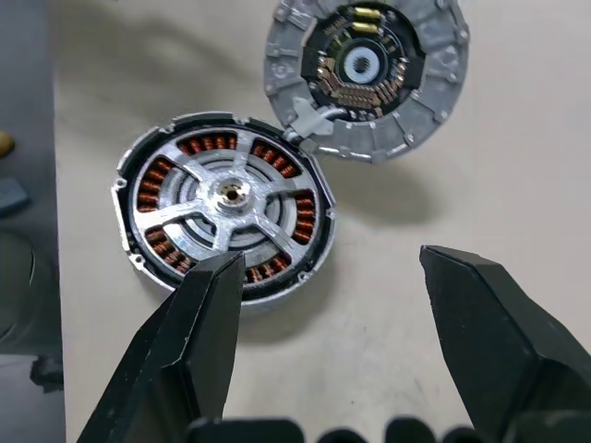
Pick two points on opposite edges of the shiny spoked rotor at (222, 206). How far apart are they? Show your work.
Real size ≈ 9.3 cm
Opposite edges: (115, 184), (332, 229)
Apparent size = √((332 - 115)² + (229 - 184)²) = 222 px
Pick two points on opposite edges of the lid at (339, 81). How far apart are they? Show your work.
Real size ≈ 9.0 cm
Opposite edges: (265, 81), (463, 81)
Apparent size = 463 - 265 = 198 px
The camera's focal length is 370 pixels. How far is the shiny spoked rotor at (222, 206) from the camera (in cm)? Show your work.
Distance = focal length · real size / apparent size = 370 · 9.3 / 222 = 15.5 cm
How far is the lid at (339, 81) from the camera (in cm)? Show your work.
Distance = focal length · real size / apparent size = 370 · 9.0 / 198 = 16.8 cm
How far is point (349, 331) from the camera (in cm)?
17.7
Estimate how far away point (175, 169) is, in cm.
16.1
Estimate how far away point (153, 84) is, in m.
0.207
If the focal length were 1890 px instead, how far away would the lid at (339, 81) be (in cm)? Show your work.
Distance = focal length · real size / apparent size = 1890 · 9.0 / 198 = 85.9 cm
